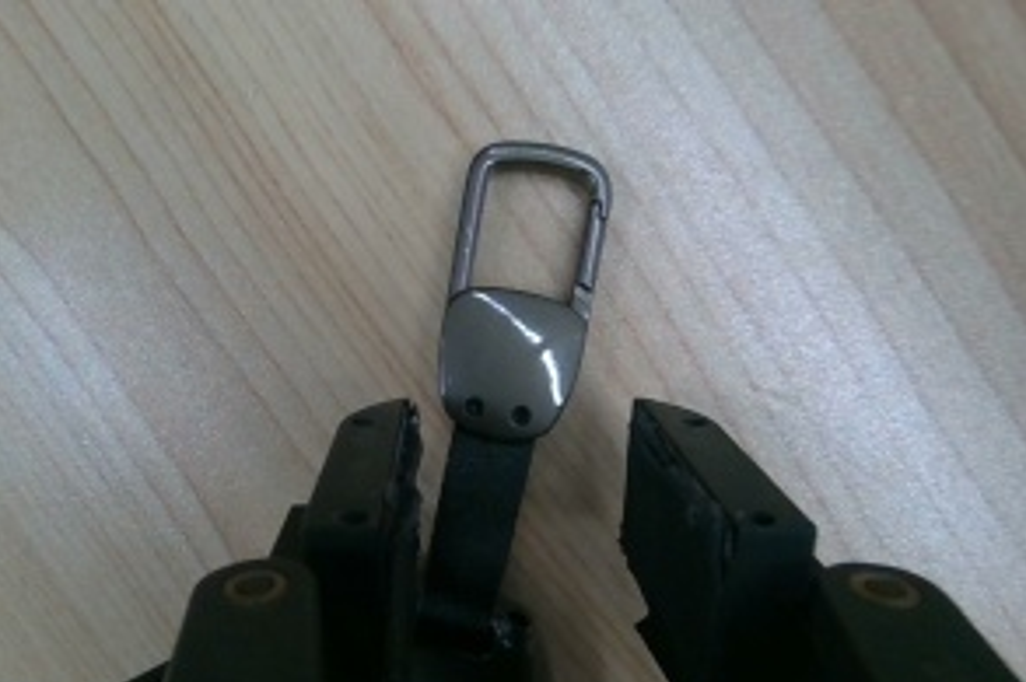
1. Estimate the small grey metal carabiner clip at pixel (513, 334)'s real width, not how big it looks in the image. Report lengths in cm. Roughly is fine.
roughly 2 cm
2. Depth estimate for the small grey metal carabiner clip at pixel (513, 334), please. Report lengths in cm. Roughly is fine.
roughly 11 cm
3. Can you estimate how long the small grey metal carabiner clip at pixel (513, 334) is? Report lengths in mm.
roughly 42 mm
